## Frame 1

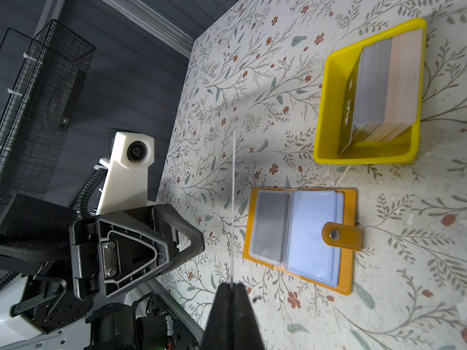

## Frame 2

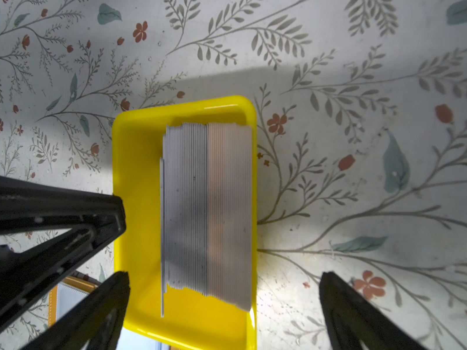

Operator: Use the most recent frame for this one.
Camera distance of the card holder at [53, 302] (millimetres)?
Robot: 195 mm
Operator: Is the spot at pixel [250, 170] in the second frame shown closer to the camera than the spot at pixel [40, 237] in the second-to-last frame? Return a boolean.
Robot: true
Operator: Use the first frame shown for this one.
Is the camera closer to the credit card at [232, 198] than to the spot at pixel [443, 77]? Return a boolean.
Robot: false
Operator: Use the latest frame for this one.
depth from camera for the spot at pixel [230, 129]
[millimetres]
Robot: 96 mm
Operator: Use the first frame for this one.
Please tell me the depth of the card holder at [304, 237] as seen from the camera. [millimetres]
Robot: 272 mm
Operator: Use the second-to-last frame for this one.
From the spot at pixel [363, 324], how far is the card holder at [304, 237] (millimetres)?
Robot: 93 mm
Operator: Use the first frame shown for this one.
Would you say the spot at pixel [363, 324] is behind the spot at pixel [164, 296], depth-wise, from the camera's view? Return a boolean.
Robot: false
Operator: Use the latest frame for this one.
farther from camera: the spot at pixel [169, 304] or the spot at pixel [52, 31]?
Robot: the spot at pixel [52, 31]
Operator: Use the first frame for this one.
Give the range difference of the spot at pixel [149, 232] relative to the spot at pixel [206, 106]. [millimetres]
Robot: -401 mm
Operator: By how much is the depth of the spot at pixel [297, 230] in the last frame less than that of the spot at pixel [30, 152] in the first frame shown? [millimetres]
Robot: 411 mm
